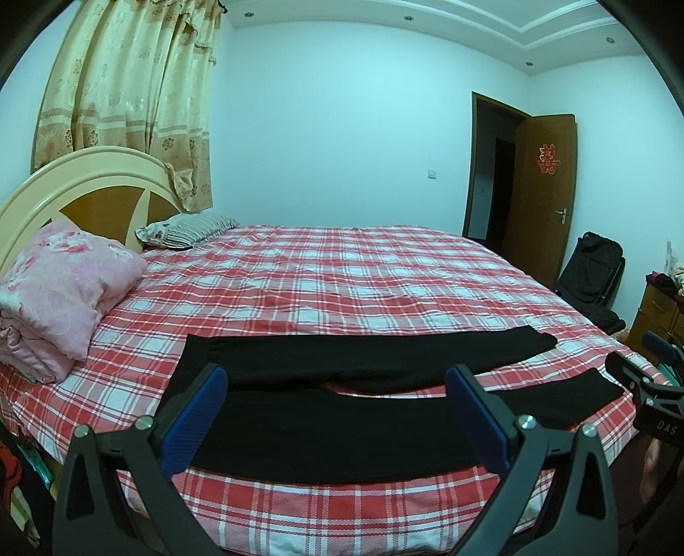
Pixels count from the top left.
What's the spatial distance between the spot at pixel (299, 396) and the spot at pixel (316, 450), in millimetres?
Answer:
93 millimetres
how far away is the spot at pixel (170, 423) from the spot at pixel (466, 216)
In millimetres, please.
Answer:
2955 millimetres
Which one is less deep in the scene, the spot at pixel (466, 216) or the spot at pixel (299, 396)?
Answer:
the spot at pixel (299, 396)
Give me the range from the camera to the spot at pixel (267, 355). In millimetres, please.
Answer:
460 millimetres
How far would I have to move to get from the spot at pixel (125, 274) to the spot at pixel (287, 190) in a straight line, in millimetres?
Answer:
1905 millimetres
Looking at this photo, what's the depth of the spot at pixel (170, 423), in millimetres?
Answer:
69 millimetres
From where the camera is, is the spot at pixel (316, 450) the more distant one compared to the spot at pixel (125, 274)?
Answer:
no
